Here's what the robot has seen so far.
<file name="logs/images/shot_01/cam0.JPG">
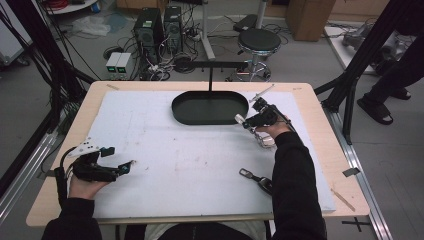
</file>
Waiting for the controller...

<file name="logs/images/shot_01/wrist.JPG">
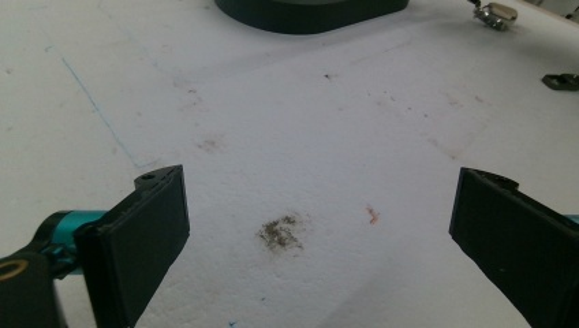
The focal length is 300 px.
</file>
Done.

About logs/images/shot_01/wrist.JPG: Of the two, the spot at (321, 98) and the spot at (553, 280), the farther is the spot at (321, 98).
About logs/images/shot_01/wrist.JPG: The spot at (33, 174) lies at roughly 16 cm from the camera.
